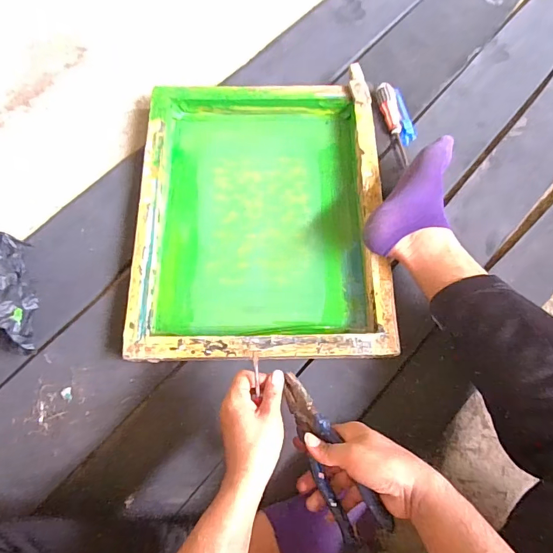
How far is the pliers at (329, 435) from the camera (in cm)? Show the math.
Edge pixels: (284, 391), (356, 539)
Real size across the view ≈ 19.3 cm
Size in the image = √((356 - 284)² + (539 - 391)²) = 165 px
Focal length ≈ 410 px
Distance = focal length × real size / size in the image = 410 × 19.3 / 165 = 48.0 cm
